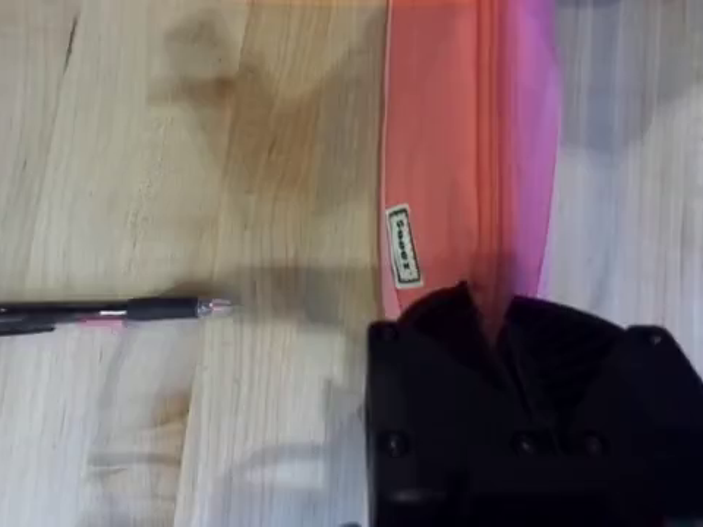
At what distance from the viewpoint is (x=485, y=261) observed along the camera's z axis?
18.3cm

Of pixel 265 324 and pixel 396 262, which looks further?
pixel 265 324

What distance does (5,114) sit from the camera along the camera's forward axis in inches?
11.22

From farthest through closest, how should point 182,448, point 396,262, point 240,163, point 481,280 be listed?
point 240,163, point 182,448, point 396,262, point 481,280

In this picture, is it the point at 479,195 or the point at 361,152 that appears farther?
the point at 361,152

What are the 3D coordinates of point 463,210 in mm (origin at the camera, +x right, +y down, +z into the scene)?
(40, -19, 189)

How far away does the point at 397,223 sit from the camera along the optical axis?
0.218m

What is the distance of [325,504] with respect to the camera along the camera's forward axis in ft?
0.861

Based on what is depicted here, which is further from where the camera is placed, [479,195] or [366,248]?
[366,248]

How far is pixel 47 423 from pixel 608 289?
294 mm

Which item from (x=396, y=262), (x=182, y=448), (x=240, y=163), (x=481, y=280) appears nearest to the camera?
(x=481, y=280)

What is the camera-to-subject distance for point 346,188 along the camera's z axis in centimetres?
28.5

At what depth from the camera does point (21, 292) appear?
0.894ft

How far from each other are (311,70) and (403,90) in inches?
3.70

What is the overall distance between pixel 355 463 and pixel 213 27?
24.4 centimetres

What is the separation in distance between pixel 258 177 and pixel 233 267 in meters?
0.049

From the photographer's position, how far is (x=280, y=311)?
0.901 feet

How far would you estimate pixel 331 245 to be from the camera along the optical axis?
0.919 ft

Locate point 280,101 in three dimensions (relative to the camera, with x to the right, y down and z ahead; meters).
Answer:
(-0.038, -0.087, 0.290)

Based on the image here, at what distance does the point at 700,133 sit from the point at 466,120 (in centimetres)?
18.8

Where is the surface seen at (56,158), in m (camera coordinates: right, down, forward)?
(-0.155, -0.055, 0.282)

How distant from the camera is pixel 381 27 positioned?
0.297 metres

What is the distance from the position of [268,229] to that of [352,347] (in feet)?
0.248
